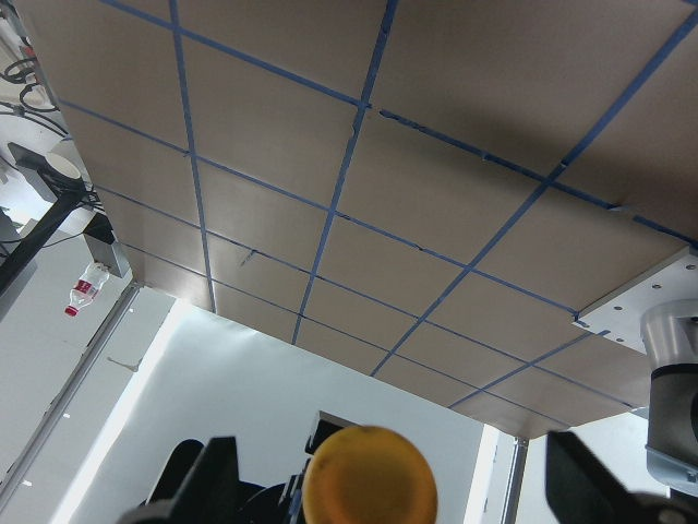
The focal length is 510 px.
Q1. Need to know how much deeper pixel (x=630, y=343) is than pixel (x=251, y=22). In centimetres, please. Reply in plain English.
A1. Estimated 27.3 cm.

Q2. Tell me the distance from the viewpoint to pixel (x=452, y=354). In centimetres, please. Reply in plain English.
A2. I'd say 113.2 cm.

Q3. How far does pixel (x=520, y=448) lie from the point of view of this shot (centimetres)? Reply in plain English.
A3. 159.0 cm from the camera.

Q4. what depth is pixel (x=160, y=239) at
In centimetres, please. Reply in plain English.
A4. Maybe 113.1 cm.

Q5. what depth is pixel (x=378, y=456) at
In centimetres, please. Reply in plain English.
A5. Close to 15.6 cm.

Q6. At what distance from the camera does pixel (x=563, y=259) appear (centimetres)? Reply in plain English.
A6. 72.1 cm, roughly.

